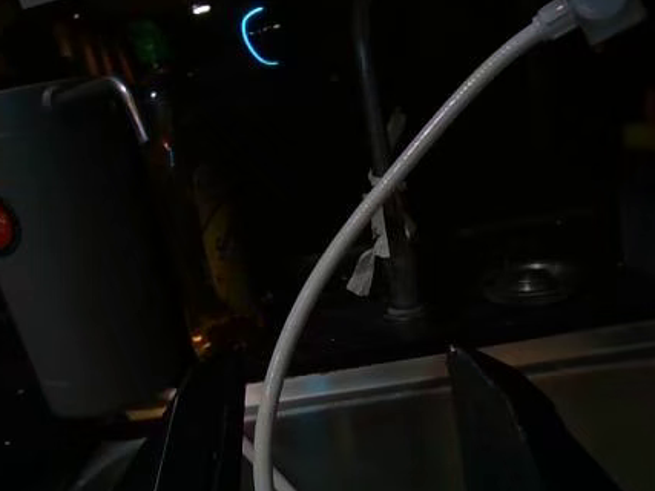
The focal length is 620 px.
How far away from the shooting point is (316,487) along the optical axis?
1.537 feet

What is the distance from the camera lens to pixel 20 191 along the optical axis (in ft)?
1.311

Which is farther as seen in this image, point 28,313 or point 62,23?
point 62,23

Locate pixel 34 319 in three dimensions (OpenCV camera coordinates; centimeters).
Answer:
(-20.9, 5.3, 42.8)

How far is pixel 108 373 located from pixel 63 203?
5.01 inches

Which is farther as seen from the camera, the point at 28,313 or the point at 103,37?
the point at 103,37

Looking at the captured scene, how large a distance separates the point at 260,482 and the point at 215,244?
0.203m

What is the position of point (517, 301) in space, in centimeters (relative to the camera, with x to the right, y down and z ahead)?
(14.8, 4.4, 49.1)

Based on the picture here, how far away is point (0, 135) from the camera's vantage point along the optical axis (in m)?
0.393

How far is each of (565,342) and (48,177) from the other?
1.240 ft

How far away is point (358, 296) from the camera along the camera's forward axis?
557mm

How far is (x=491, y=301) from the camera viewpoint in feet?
1.648

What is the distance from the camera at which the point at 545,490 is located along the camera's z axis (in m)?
0.073

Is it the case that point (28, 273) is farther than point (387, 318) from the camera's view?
No

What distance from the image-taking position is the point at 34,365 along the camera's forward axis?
45.1 cm

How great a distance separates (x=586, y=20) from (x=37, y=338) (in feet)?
1.332

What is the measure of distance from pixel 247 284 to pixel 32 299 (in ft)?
0.545

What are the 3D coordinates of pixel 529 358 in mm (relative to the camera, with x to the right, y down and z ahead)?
(145, 81, 450)

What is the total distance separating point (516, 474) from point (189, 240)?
413 mm

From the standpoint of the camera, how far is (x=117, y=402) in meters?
0.450

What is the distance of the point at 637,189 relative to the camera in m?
0.481
